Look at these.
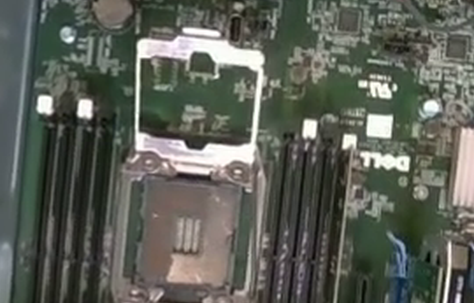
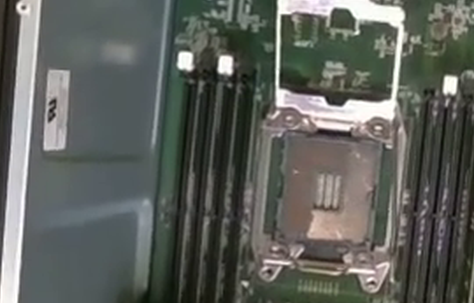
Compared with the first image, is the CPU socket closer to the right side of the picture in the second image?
yes
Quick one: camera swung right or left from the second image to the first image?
right
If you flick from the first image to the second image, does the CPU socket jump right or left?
right
